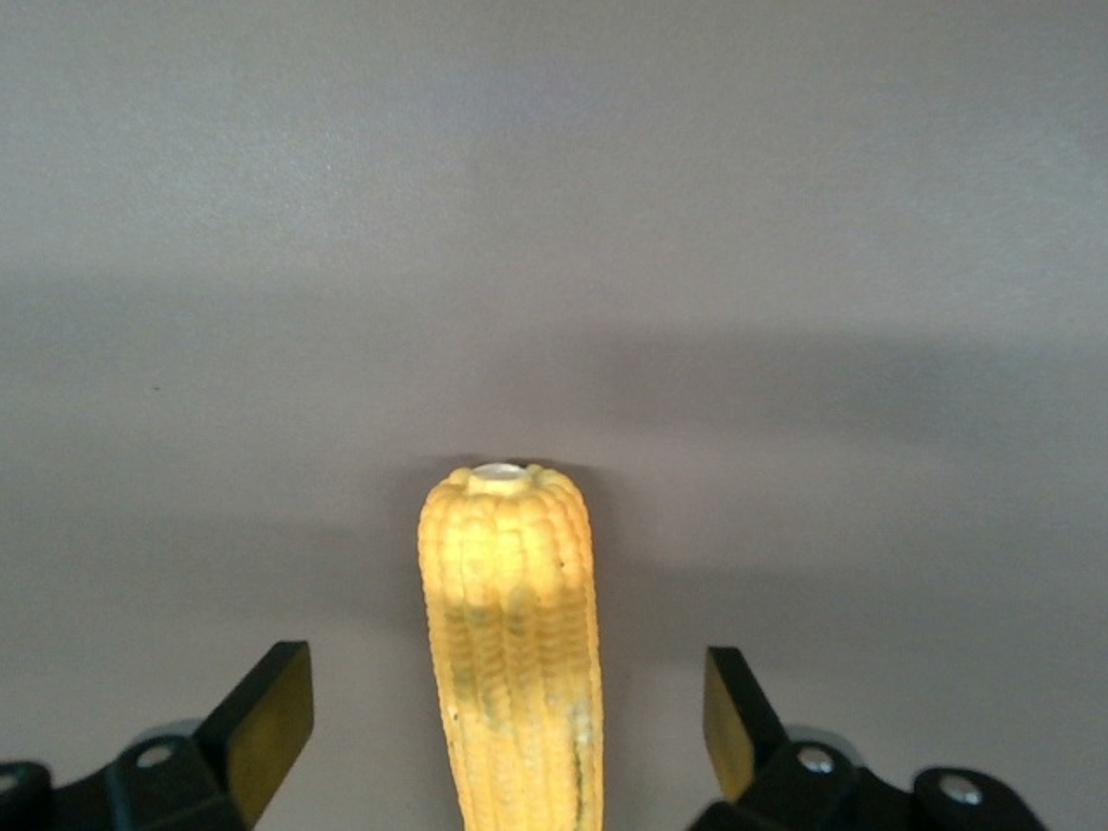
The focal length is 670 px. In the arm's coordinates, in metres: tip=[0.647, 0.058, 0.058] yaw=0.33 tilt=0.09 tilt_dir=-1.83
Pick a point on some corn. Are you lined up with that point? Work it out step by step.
Corn: at (506, 606)
Going straight down, the gripper lands at: (519, 634)
Gap right in the picture: about -0.003 m
Gap up in the picture: about 0.009 m
Picture right, in the arm's axes = (cos(yaw), sin(yaw)) = (cos(0.33), sin(0.33)) = (0.946, 0.324)
Picture up, in the arm's axes = (-sin(yaw), cos(yaw)) = (-0.324, 0.946)
Move = gap right * picture right + gap up * picture up = -0.003 * (0.946, 0.324) + 0.009 * (-0.324, 0.946) = (-0.006, 0.008) m
New position = tip + move = (0.647, 0.058) + (-0.006, 0.008) = (0.641, 0.066) m
Distance to move = sqrt((-0.006)^2 + 0.008^2) = 0.010 m
Lined up (within 0.02 m)? 0.010 < 0.02, so yes
